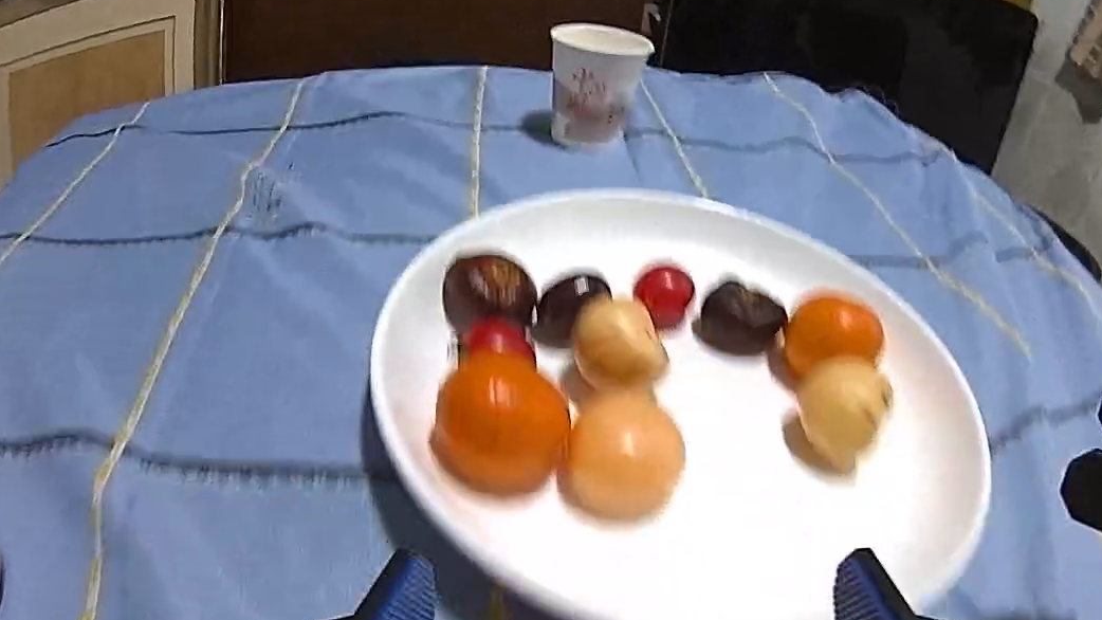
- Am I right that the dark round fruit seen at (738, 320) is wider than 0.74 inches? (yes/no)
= yes
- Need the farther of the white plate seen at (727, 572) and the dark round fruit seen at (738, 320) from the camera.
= dark round fruit
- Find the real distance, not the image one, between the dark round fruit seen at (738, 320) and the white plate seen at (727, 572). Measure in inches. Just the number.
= 5
